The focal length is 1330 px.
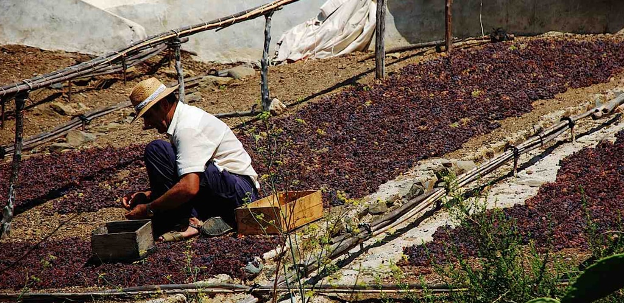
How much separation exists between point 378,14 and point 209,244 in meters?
8.08

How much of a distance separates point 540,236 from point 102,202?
4970mm

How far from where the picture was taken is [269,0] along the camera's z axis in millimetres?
22047

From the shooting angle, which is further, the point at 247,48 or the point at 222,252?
the point at 247,48

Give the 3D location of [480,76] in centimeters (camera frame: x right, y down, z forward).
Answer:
(206, -92, 1623)

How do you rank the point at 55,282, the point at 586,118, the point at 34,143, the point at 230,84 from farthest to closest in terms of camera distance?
the point at 230,84 > the point at 34,143 > the point at 586,118 > the point at 55,282

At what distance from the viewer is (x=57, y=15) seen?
65.7 ft

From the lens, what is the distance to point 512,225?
8.41 m

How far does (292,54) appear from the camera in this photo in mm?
21094

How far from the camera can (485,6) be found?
68.1 ft

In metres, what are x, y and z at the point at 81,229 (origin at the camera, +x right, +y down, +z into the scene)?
(-1.88, 0.63, 10.85)

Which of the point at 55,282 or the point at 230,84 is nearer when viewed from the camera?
the point at 55,282

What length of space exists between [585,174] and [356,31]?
11.1 m

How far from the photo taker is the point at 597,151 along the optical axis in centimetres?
1127

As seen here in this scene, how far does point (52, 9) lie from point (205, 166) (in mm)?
11360

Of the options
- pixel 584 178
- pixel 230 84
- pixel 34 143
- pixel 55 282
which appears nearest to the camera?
pixel 55 282

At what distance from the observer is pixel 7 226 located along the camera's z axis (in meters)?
10.8

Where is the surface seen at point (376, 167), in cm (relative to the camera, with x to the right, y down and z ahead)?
(58, 14, 1205)

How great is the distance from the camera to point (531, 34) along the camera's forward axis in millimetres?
20000

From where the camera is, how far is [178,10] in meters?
21.5

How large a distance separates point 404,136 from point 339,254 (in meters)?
5.19

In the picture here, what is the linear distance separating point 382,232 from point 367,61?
10.2 m

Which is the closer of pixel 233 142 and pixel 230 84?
pixel 233 142
